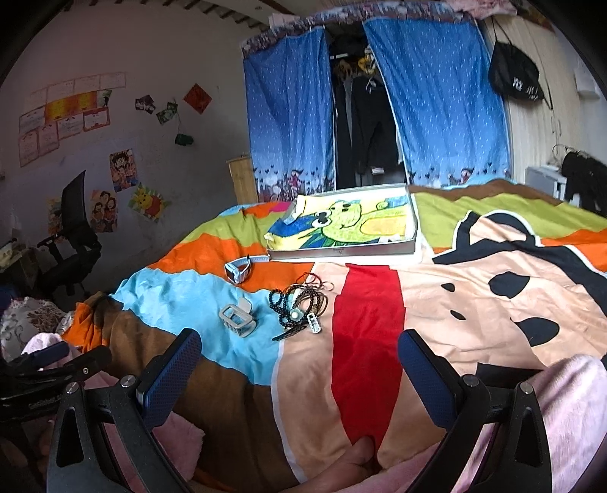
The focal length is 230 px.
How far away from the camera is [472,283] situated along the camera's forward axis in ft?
1.15

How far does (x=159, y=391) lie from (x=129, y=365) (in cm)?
33.7

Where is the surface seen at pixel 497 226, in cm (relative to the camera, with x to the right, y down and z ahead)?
(47.7, -9.1, 40.7)

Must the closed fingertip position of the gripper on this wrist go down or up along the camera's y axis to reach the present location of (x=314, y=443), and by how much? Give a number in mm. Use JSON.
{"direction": "down", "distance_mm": 161}

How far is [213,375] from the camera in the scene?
0.30 meters

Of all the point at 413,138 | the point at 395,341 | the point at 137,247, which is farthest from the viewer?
the point at 137,247

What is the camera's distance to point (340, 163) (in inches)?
51.05

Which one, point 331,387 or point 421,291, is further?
point 421,291

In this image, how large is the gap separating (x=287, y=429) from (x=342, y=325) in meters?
0.18

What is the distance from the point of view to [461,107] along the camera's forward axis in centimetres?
78.8

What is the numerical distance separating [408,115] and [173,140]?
85.77 inches

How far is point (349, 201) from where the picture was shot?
65.5 cm

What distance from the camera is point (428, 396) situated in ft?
0.24

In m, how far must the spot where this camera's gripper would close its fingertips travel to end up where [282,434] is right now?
0.18

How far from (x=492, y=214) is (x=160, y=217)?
7.990 feet

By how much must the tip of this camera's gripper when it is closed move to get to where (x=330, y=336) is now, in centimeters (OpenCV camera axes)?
(4.4, 7.0, 20.0)

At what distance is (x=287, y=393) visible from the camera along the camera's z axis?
25.5 cm

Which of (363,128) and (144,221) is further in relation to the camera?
(144,221)

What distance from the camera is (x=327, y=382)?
268 mm

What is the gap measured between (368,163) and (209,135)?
2.01 metres

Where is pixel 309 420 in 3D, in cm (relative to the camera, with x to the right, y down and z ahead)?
(1.1, 17.9, 22.3)

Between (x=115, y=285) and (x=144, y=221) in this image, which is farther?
(x=144, y=221)

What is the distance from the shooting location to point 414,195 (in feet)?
1.94

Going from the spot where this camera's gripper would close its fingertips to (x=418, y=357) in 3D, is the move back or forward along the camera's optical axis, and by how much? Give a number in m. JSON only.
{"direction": "back", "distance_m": 0.044}

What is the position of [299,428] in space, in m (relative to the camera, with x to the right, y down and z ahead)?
(0.001, 0.186, 0.217)

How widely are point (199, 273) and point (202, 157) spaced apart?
2277 millimetres

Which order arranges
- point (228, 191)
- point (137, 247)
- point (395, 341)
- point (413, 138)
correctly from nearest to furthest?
point (395, 341), point (413, 138), point (137, 247), point (228, 191)
